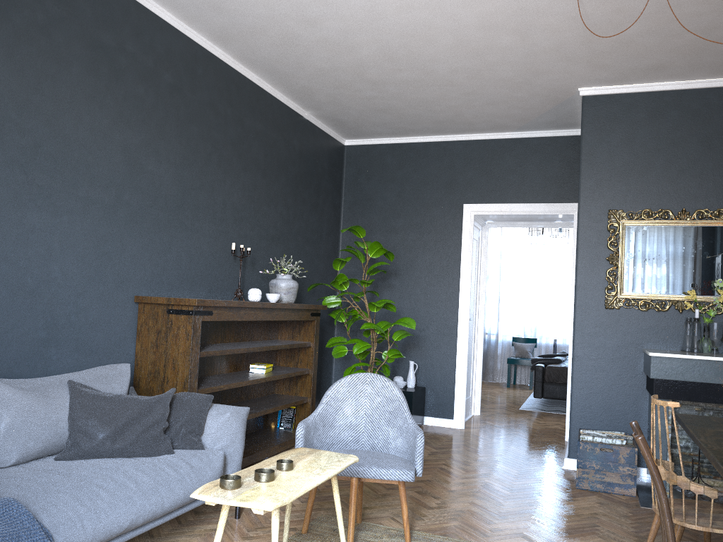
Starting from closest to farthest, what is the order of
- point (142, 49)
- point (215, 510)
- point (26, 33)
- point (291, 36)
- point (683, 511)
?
point (683, 511) < point (26, 33) < point (215, 510) < point (142, 49) < point (291, 36)

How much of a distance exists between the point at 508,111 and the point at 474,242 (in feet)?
5.64

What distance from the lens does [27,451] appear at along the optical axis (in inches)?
106

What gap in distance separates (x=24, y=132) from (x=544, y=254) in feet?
28.9

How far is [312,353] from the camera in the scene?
210 inches

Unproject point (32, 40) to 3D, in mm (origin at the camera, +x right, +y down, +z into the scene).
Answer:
(-1627, -1191, 3099)

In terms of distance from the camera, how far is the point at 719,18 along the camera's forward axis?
3.73 meters

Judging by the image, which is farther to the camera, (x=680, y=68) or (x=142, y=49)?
(x=680, y=68)

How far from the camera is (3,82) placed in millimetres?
2956

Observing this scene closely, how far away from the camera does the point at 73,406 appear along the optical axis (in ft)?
9.35

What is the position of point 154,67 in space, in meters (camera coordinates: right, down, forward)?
(-1.31, -1.35, 3.94)

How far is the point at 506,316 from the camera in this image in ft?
35.0

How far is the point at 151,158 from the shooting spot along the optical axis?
3950mm

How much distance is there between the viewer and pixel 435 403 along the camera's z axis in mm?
6424

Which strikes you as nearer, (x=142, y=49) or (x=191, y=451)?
(x=191, y=451)

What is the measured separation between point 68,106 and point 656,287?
4.14 metres

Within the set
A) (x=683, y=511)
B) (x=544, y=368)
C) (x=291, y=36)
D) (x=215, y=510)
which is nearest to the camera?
(x=683, y=511)

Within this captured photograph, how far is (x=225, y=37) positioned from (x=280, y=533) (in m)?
3.25

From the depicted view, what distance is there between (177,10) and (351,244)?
131 inches

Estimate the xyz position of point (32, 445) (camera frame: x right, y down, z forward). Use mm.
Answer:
(-1421, 712, 2707)

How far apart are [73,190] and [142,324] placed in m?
0.91

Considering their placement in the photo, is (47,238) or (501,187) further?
(501,187)

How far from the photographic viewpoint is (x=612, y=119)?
4.91 meters
